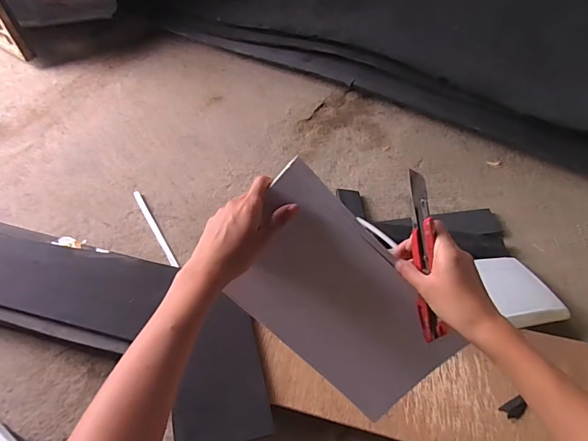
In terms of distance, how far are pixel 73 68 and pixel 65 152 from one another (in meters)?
0.50

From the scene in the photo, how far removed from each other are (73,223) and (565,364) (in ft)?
3.46

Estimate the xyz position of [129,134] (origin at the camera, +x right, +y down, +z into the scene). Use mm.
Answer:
(-477, -251, 1167)

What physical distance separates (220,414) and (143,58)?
4.147 ft

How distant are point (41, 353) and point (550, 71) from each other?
131.3cm

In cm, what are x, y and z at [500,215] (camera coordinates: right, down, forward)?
(47.4, -1.1, 92.1)

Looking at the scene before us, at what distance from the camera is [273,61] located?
1326 millimetres

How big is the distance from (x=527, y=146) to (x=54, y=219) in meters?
1.21

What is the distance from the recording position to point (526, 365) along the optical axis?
1.065ft

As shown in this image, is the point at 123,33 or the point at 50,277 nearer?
the point at 50,277

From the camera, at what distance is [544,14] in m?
1.07

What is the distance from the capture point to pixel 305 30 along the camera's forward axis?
1273 millimetres

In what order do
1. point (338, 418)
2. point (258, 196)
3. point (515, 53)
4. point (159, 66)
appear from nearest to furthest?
1. point (258, 196)
2. point (338, 418)
3. point (515, 53)
4. point (159, 66)

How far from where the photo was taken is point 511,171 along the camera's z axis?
101.0cm

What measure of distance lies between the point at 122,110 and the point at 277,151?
53.1 cm

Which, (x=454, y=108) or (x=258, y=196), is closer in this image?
(x=258, y=196)

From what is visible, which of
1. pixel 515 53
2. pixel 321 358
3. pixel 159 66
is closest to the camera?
pixel 321 358

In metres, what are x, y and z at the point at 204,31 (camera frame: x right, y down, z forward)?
(-0.316, -0.664, 1.413)

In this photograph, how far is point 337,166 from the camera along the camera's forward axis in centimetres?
105.2

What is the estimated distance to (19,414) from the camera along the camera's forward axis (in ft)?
2.33

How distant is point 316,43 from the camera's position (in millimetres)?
1246

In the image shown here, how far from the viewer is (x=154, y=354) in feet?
1.01
